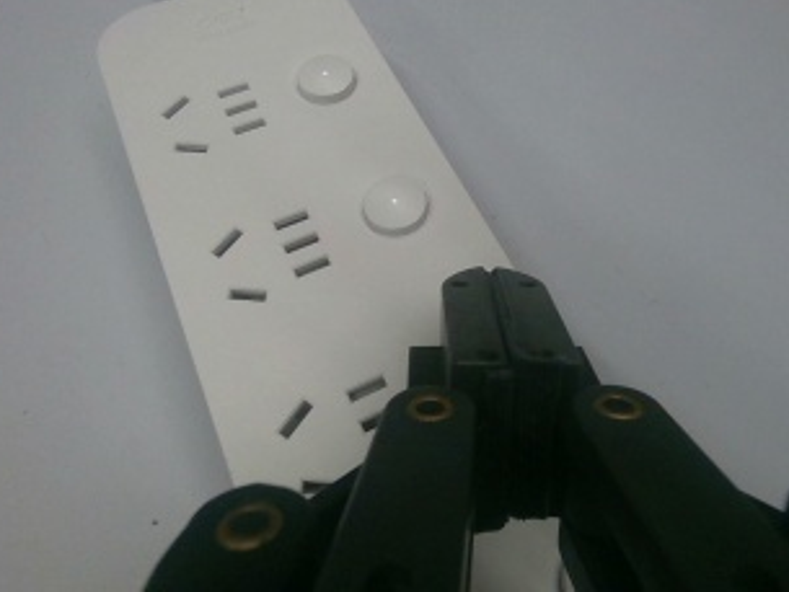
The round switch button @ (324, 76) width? about 1.4 centimetres
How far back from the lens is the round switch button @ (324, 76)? about 13.5 centimetres
